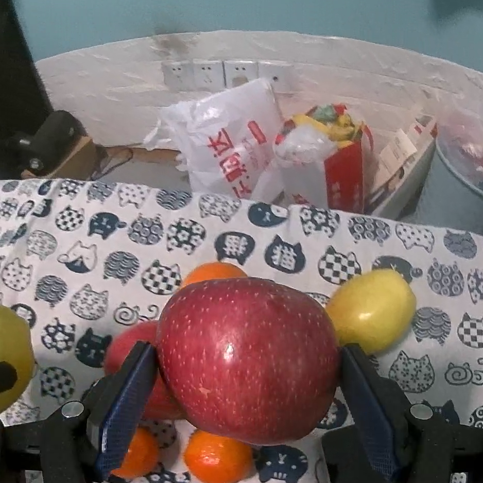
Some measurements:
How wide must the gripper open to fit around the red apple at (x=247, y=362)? approx. 6.3 centimetres
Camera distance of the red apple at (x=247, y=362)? approx. 9.2 centimetres
